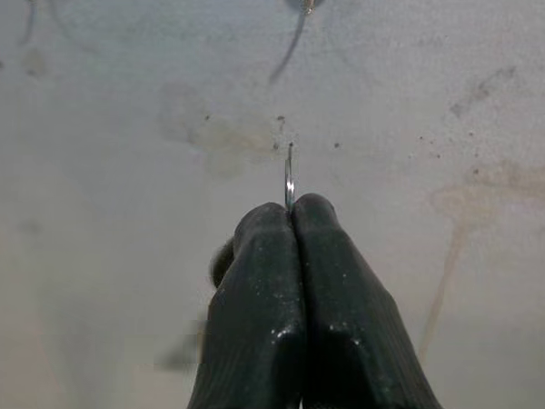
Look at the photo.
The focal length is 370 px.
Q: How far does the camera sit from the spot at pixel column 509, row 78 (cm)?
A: The spot at pixel column 509, row 78 is at a depth of 26.1 cm.
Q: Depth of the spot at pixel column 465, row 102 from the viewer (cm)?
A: The camera sees the spot at pixel column 465, row 102 at a depth of 27.3 cm.
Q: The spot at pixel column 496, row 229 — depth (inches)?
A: The spot at pixel column 496, row 229 sits 12.2 in from the camera.
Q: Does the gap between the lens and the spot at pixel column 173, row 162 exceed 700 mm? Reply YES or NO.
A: NO
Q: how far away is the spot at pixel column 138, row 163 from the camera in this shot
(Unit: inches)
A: From the lens, the spot at pixel column 138, row 163 is about 14.2 in away.
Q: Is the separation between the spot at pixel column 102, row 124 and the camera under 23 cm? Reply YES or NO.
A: NO
